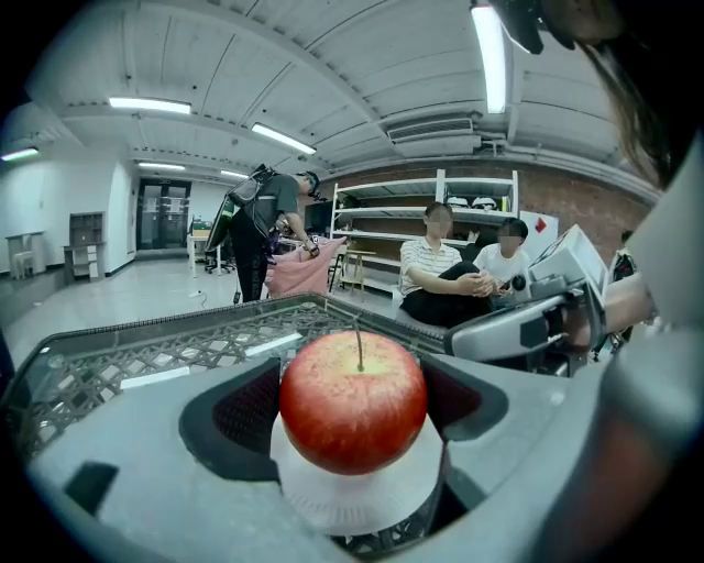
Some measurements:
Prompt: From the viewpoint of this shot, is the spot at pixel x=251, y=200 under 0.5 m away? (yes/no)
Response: No

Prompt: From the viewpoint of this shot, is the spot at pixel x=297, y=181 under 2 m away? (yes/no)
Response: Yes

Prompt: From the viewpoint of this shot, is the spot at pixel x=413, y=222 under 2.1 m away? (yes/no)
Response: No

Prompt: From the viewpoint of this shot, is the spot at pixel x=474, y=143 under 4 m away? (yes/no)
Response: Yes

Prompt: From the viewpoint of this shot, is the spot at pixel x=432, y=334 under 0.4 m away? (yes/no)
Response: Yes

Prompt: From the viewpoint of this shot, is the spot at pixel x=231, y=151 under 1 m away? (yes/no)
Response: No

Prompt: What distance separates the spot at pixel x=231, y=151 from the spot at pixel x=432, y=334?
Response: 5.32 m

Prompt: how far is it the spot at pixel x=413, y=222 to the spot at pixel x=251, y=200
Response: 2.75 m

